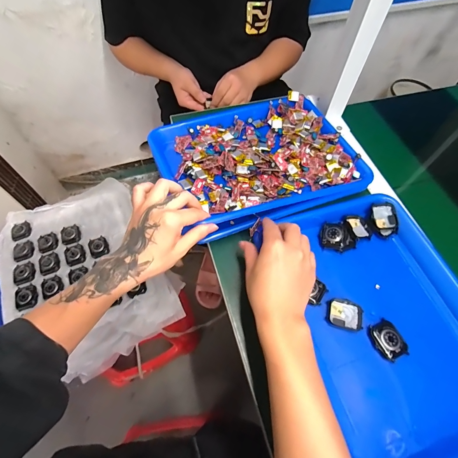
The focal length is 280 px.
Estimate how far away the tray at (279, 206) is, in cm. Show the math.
Opposite edges: (162, 177), (329, 122)
Physical size ≈ 30.3 cm
Apparent size = √((329 - 162)² + (177 - 122)²) = 176 px
Distance = focal length · physical size / apparent size = 280 · 30.3 / 176 = 48.2 cm
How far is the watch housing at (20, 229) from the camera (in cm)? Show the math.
Opposite edges: (11, 235), (31, 227)
Physical size ≈ 4.8 cm
Apparent size = √((31 - 11)² + (235 - 227)²) = 22 px
Distance = focal length · physical size / apparent size = 280 · 4.8 / 22 = 61.1 cm
